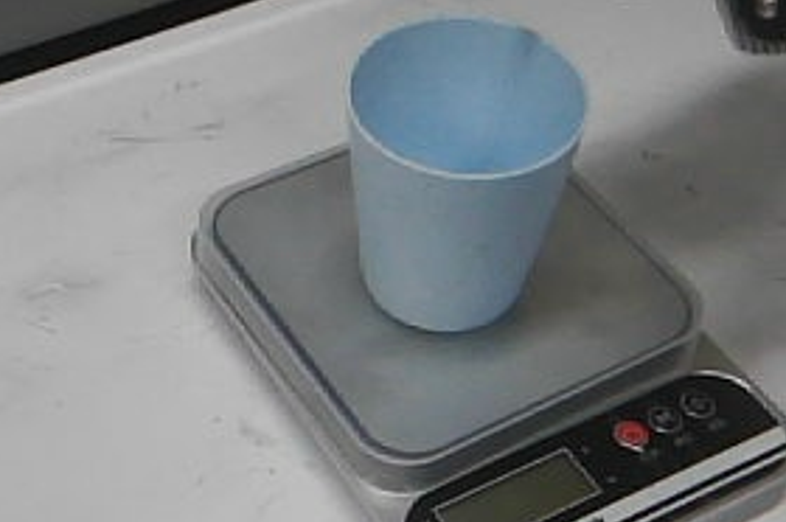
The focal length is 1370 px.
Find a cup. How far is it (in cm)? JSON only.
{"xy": [467, 105], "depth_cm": 46.3}
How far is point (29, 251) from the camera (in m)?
0.551
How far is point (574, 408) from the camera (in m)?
0.471
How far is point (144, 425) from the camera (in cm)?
49.8
